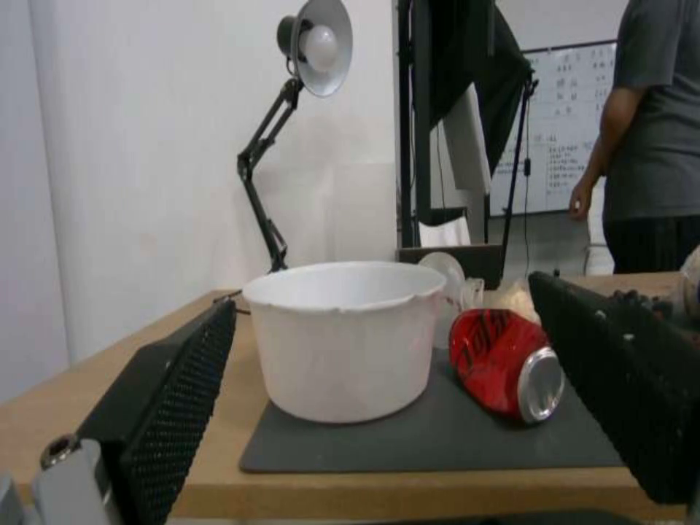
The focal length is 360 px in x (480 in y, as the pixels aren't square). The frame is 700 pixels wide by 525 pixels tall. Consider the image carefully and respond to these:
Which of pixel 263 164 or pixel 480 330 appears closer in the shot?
pixel 480 330

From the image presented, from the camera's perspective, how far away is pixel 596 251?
216.4 cm

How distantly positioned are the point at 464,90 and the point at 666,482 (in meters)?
1.02

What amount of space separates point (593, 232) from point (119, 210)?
2.47 metres

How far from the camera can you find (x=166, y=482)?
7.9cm

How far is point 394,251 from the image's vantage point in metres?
0.86

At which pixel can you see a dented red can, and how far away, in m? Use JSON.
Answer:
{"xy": [507, 362], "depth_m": 0.337}

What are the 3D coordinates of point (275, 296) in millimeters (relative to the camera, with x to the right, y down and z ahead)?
(-92, 23, 451)

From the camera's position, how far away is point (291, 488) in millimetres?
261

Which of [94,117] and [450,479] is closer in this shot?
[450,479]

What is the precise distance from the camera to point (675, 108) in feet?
3.47

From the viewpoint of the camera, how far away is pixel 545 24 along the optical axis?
2.48 m

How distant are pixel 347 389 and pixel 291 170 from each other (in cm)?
64.8

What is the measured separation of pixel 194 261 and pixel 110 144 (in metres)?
0.31

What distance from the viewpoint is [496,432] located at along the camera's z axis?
0.30m

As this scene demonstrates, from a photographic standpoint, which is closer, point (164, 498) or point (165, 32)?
point (164, 498)

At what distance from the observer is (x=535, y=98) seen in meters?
2.50

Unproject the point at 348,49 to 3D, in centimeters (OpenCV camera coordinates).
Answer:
(-0.1, -29.3, 62.1)
